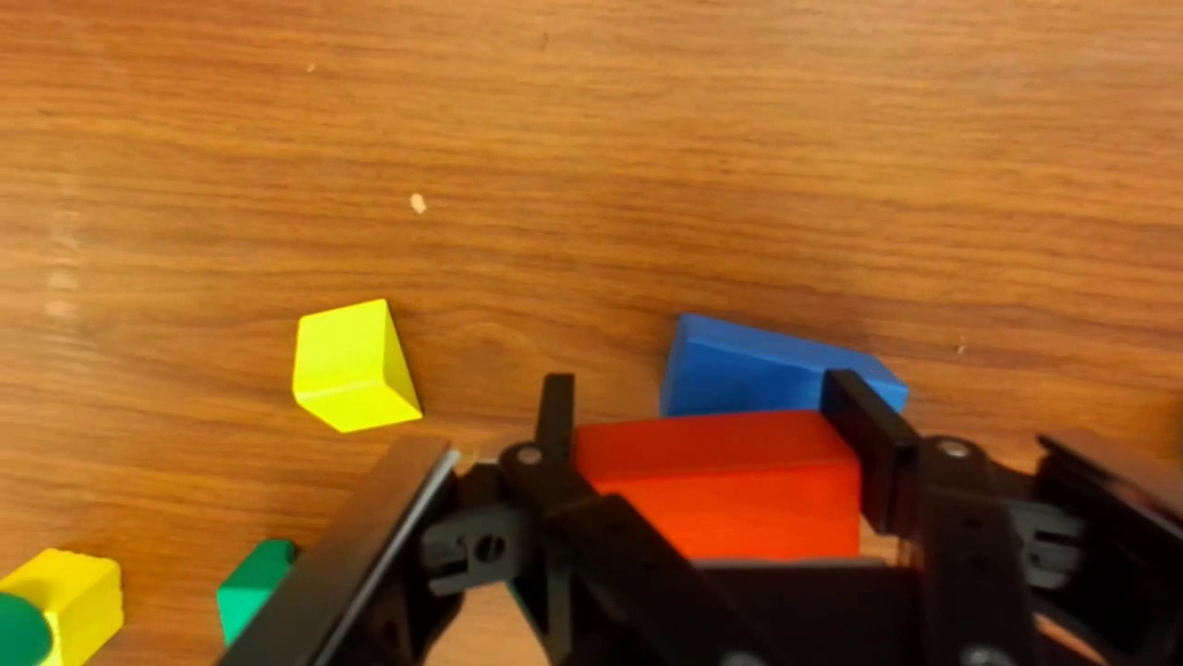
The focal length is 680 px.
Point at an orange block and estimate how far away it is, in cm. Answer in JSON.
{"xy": [739, 510], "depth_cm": 14.7}
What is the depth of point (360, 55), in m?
0.202
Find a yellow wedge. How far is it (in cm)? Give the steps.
Location: (349, 364)
Edge pixels: (336, 309), (363, 429)
Span in pixels = sqrt((363 - 336)^2 + (429 - 309)^2) = 123 px
Actual span ≈ 4.0 cm
Depth = focal length * actual span / span in pixels = 680 * 4.0 / 123 = 22.1 cm
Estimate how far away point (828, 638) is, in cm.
8.3
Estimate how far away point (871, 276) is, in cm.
20.5
